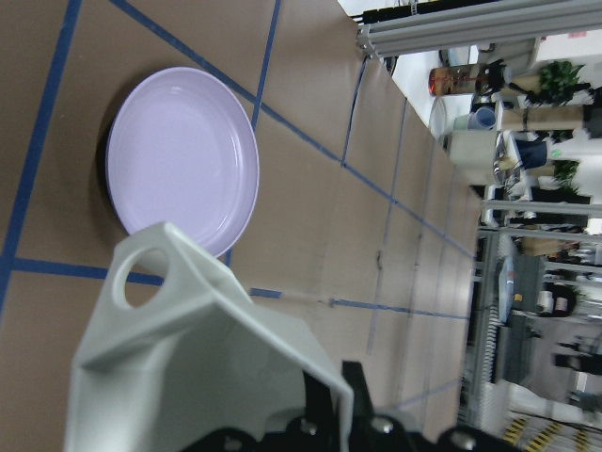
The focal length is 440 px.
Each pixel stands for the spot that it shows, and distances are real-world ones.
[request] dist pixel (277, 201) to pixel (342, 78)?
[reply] Estimated: 0.263 meters.
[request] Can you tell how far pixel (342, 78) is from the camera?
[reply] Close to 0.725 meters.
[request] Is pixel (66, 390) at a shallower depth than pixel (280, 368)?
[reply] Nope
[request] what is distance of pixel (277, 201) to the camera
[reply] 0.603 meters from the camera.
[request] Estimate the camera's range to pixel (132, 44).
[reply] It's 0.394 meters away.
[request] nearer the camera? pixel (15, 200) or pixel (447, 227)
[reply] The closer one is pixel (15, 200).
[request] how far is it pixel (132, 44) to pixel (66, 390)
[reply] Straight line: 0.309 meters.
